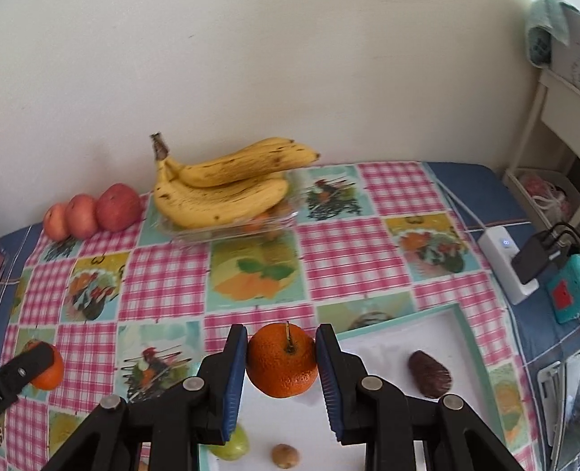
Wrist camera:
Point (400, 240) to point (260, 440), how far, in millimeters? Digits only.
294

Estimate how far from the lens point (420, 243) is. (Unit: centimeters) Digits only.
34

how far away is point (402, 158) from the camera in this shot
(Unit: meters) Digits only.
0.47

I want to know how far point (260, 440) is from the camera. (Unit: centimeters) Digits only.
20

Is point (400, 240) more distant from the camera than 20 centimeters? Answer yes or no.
yes

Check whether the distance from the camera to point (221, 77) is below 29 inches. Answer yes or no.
yes

